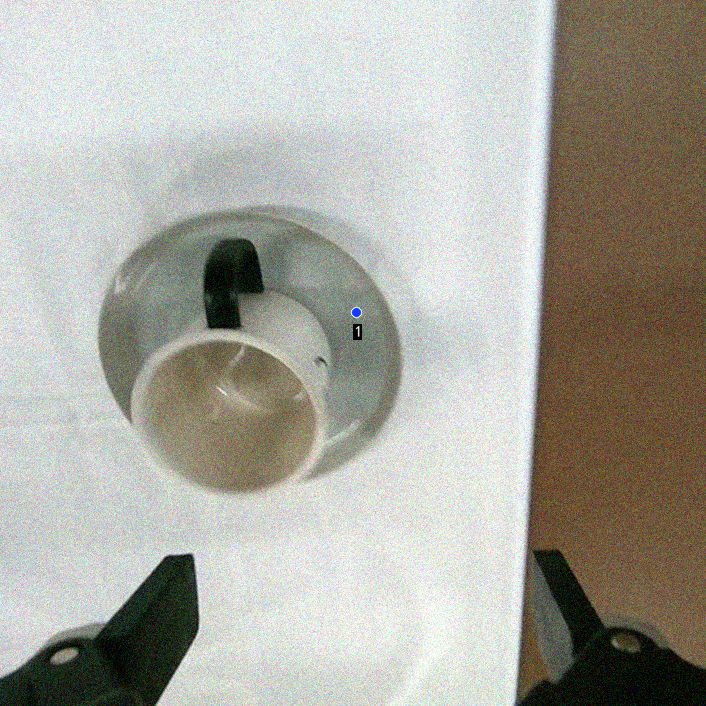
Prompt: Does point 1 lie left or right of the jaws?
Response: left

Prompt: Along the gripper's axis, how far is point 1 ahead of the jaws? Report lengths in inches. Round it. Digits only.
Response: 7

